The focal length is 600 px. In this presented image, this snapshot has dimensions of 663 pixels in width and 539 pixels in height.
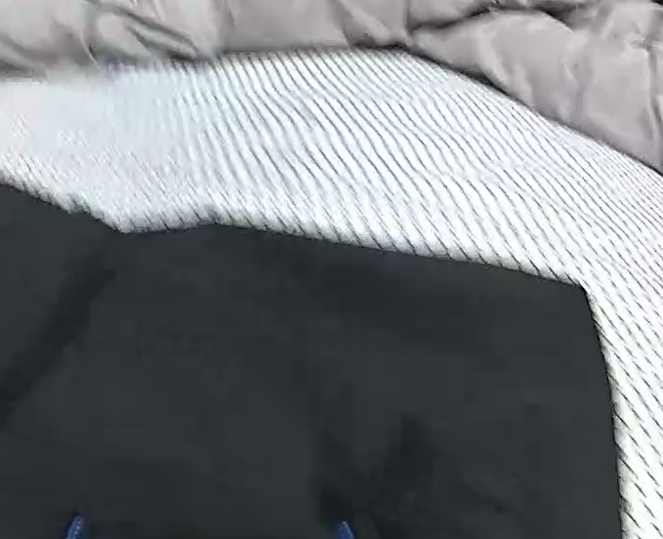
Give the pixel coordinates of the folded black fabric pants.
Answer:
[232, 374]

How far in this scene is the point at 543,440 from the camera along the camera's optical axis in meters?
0.189

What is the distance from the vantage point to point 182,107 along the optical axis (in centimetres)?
40.9

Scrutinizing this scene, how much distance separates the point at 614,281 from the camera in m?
0.296

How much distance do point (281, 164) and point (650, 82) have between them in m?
0.317

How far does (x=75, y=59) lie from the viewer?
0.458 m

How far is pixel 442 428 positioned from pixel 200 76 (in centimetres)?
36.6

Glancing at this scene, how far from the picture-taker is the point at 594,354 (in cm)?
22.9

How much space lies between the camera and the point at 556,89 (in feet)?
1.502

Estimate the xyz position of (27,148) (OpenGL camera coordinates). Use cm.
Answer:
(-19.1, 8.5, -35.1)

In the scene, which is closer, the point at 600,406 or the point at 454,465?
the point at 454,465

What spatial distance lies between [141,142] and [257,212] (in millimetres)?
112

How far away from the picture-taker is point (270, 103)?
1.400 feet

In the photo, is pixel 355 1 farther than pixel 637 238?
Yes

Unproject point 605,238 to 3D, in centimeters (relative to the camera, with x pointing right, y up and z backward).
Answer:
(16.2, 2.3, -32.9)

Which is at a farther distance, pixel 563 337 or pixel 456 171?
pixel 456 171

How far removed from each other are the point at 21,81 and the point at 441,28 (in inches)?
14.20

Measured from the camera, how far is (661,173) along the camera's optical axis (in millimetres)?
424
